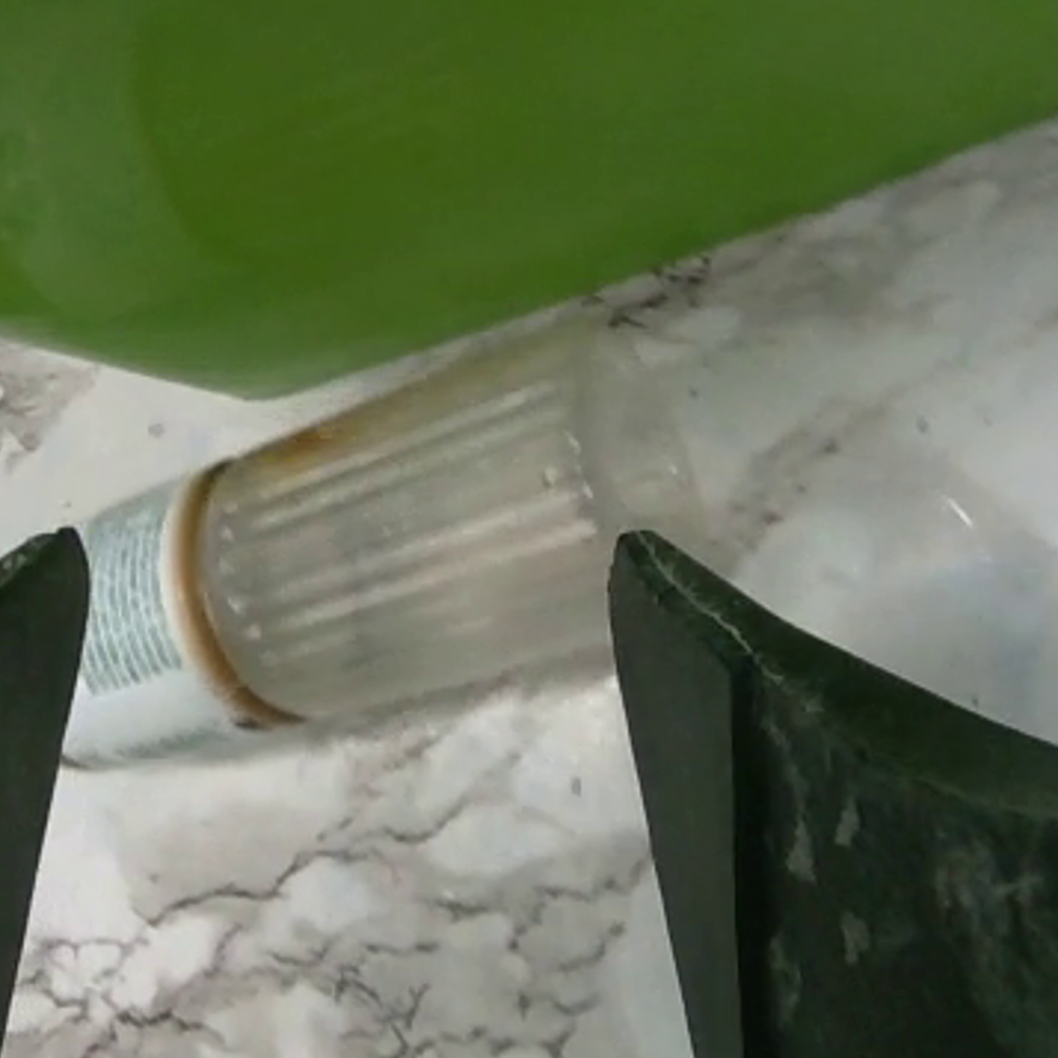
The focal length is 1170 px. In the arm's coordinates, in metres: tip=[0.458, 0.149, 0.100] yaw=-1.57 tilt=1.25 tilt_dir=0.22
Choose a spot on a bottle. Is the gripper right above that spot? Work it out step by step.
Bottle: pixel (410, 549)
Spot straight below the gripper: (578, 624)
Gap right in the picture ≈ -0.020 m
Gap up in the picture ≈ 0.012 m
Picture right, in the arm's axes = (cos(yaw), sin(yaw)) = (cos(-1.57), sin(-1.57)) = (0.001, -1.000)
Picture up, in the arm's axes = (-sin(yaw), cos(yaw)) = (1.000, 0.001)
Move = gap right · picture right + gap up · picture up = -0.020 · (0.001, -1.000) + 0.012 · (1.000, 0.001) = (0.012, 0.020) m
Goal = tip + move = (0.458, 0.149) + (0.012, 0.020) = (0.470, 0.169) m
Distance to move = √(0.012² + 0.020²) = 0.023 m
Lined up (within 0.02 m)? 0.023 ≥ 0.02, so no
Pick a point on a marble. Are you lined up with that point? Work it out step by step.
Marble: pixel (1003, 404)
Spot straight below the gripper: (578, 624)
Gap right in the picture ≈ 0.072 m
Gap up in the picture ≈ 0.031 m
Picture right, in the arm's axes = (cos(yaw), sin(yaw)) = (cos(-1.57), sin(-1.57)) = (0.001, -1.000)
Picture up, in the arm's axes = (-sin(yaw), cos(yaw)) = (1.000, 0.001)
Move = gap right · picture right + gap up · picture up = 0.072 · (0.001, -1.000) + 0.031 · (1.000, 0.001) = (0.031, -0.072) m
Goal = tip + move = (0.458, 0.149) + (0.031, -0.072) = (0.489, 0.077) m
Distance to move = √(0.031² + (-0.072)²) = 0.078 m
Lined up (within 0.02 m)? 0.078 ≥ 0.02, so no
